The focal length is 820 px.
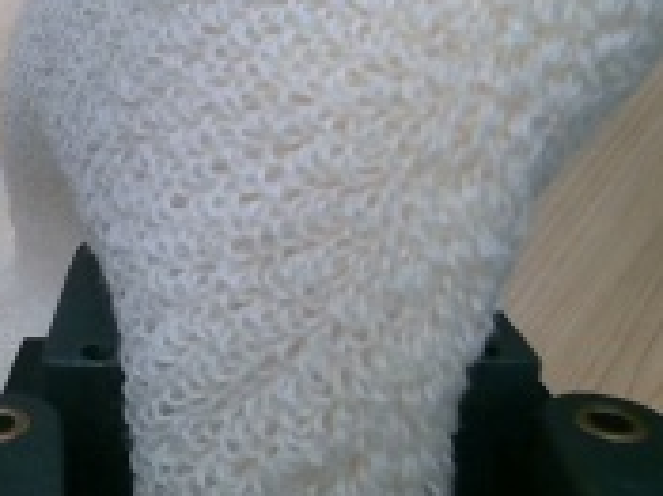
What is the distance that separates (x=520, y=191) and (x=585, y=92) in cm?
1.2

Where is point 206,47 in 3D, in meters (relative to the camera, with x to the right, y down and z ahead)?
(-0.013, -0.020, 0.082)

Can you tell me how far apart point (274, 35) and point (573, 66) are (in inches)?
1.13

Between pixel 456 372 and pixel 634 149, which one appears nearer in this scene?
pixel 456 372

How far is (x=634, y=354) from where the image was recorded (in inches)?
12.77

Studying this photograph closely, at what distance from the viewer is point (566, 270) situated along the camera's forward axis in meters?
0.34

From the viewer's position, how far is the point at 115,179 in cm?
8.5

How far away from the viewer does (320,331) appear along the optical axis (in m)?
0.08

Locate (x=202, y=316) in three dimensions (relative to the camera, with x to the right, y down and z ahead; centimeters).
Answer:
(-1.3, 0.7, 7.9)

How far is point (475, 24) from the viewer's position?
81 mm

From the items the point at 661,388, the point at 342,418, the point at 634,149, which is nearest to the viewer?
the point at 342,418

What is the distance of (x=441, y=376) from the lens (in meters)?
0.08

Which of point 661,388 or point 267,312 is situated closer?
point 267,312

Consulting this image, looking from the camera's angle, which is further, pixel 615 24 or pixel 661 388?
pixel 661 388

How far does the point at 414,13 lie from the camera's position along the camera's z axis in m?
0.08

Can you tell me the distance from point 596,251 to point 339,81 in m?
0.29

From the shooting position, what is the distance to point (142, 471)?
7.8cm

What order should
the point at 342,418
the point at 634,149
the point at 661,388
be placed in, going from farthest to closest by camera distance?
the point at 634,149 → the point at 661,388 → the point at 342,418

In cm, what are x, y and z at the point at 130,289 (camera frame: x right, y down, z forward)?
(-2.1, 0.4, 8.2)

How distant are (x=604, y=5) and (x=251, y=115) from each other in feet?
0.11

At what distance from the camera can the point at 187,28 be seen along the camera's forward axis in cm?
8.3

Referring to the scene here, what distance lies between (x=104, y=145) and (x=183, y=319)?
0.02 metres
